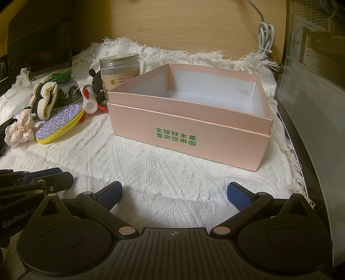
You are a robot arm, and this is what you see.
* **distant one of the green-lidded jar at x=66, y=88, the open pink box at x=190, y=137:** green-lidded jar
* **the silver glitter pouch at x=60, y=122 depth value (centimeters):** 21.9
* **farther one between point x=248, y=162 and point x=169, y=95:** point x=169, y=95
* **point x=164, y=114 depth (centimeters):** 17.2
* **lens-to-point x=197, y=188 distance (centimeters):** 15.5
